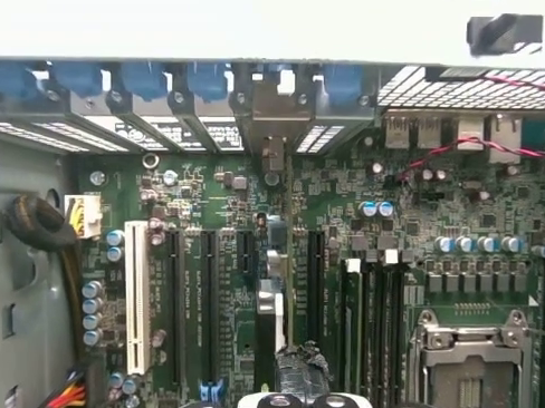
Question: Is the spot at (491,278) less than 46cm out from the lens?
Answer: yes

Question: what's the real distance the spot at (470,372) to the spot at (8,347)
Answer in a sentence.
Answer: Taking depth into account, the spot at (470,372) and the spot at (8,347) are 24.9cm apart.

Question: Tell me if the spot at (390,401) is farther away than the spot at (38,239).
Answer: yes

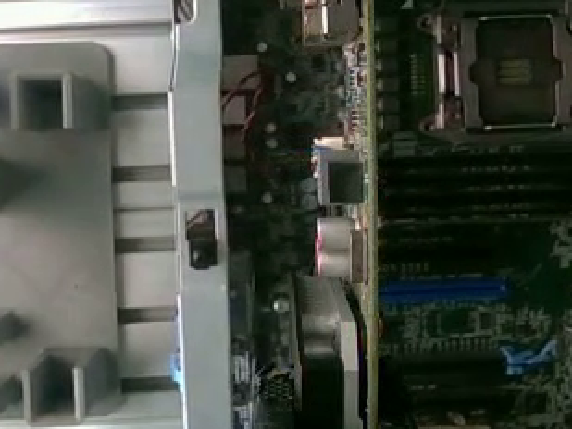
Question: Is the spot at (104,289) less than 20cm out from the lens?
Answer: no

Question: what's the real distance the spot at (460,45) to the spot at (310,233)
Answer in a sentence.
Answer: Taking depth into account, the spot at (460,45) and the spot at (310,233) are 12.9cm apart.

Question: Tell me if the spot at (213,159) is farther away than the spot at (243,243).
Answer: no

